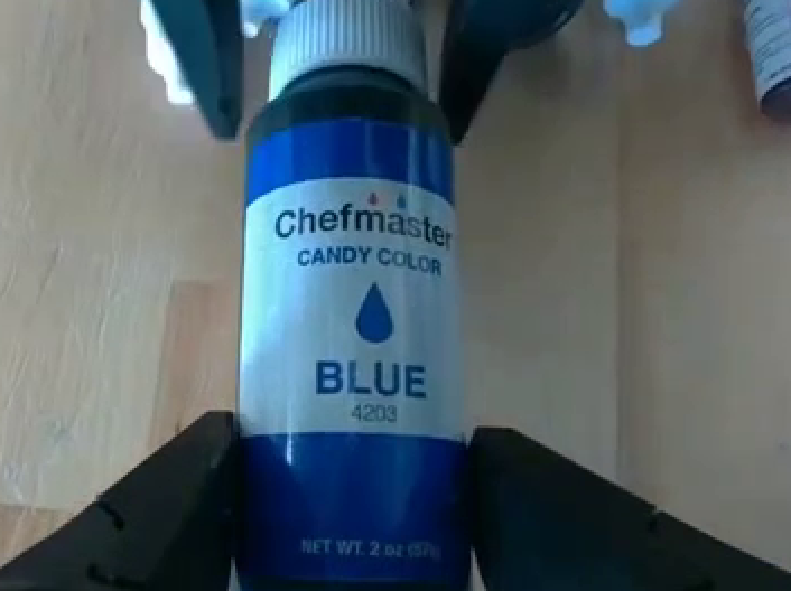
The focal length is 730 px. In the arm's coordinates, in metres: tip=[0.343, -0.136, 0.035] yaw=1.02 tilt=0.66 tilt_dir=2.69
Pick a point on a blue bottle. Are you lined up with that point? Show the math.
Blue bottle: at (352, 339)
Going straight down, the gripper lands at: (361, 450)
Gap right in the picture ≈ -0.001 m
Gap up in the picture ≈ 0.013 m
Picture right, in the arm's axes = (cos(yaw), sin(yaw)) = (cos(1.02), sin(1.02)) = (0.523, 0.852)
Picture up, in the arm's axes = (-sin(yaw), cos(yaw)) = (-0.852, 0.523)
Move = gap right × picture right + gap up × picture up = -0.001 × (0.523, 0.852) + 0.013 × (-0.852, 0.523) = (-0.012, 0.006) m
Target = tip + move = (0.343, -0.136) + (-0.012, 0.006) = (0.331, -0.130) m
Length of the move = √((-0.012)² + 0.006²) = 0.013 m
Lined up (within 0.02 m)? 0.013 < 0.02, so yes
